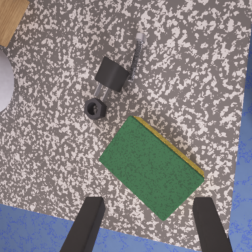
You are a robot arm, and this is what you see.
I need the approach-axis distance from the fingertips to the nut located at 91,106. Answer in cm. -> 13
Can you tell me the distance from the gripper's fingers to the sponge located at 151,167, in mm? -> 62
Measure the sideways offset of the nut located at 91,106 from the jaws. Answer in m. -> 0.08 left
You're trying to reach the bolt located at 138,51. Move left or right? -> left
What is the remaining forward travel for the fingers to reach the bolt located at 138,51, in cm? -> 14
